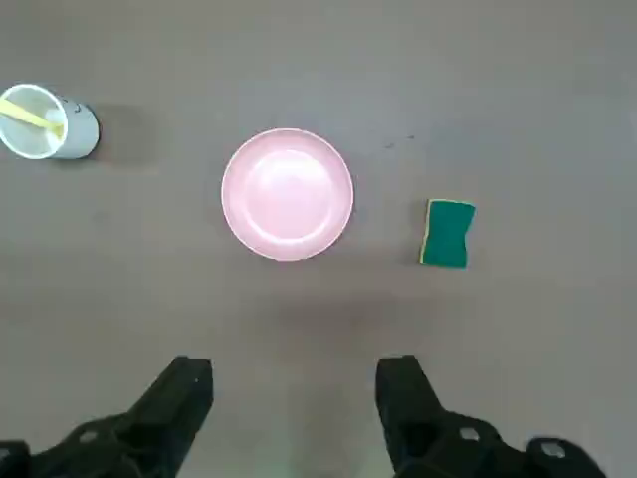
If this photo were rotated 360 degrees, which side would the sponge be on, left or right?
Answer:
right
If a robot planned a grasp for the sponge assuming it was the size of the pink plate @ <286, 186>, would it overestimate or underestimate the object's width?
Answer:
overestimate
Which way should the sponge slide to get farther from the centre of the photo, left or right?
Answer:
right
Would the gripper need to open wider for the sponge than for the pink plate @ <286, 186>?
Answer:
no
